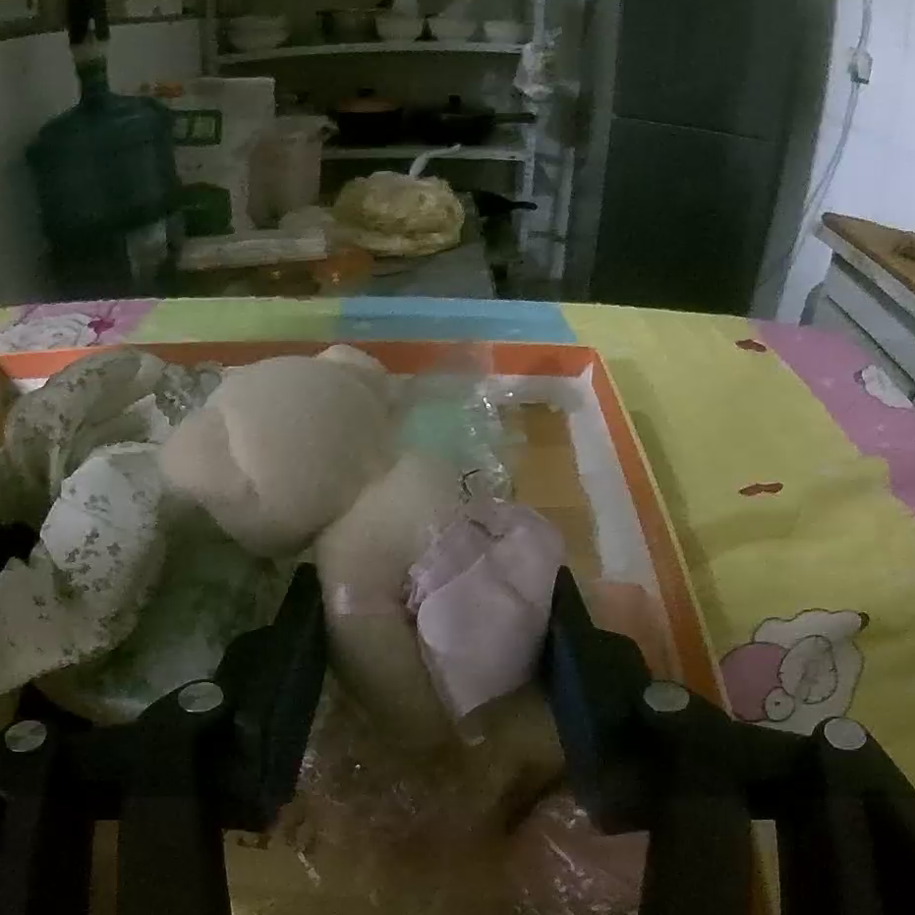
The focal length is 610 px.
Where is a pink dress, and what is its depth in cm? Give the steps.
Position in the image: (489, 617)
Endpoints: (409, 593), (546, 625)
Span in pixels = sqrt((546 - 409)^2 + (625 - 593)^2) = 141 px
Physical span: about 2.5 cm
Distance from the camera = focal length * physical span / span in pixels = 610 * 2.5 / 141 = 10.8 cm
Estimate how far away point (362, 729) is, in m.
0.106
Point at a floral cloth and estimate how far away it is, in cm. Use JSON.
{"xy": [96, 548], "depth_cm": 10.3}
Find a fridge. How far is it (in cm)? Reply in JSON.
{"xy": [696, 86], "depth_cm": 142.1}
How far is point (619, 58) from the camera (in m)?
1.382
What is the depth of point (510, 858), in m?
0.111
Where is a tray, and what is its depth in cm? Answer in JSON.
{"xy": [657, 519], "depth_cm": 17.3}
